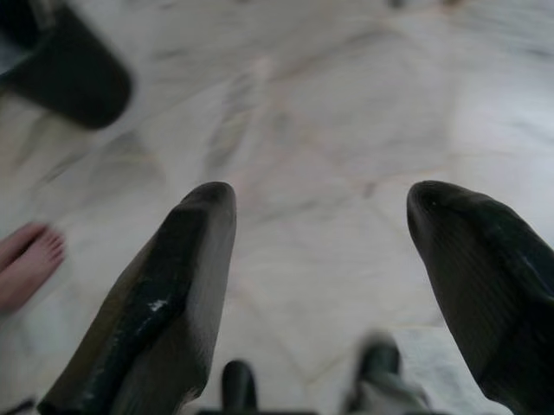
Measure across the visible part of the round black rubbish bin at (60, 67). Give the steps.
Actual span: about 20.7 cm
Opposite edges: (42, 104), (83, 22)
Apparent span = sqrt((83 - 42)^2 + (104 - 22)^2) = 92 px
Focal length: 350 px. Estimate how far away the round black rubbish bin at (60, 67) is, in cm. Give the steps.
Distance = focal length * actual span / apparent span = 350 * 20.7 / 92 = 78.8 cm
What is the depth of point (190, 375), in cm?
6.5
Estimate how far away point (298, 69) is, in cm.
80.4
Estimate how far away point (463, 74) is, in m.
0.815
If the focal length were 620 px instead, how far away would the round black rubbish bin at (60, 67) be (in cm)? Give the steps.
Distance = focal length * actual span / apparent span = 620 * 20.7 / 92 = 139.5 cm
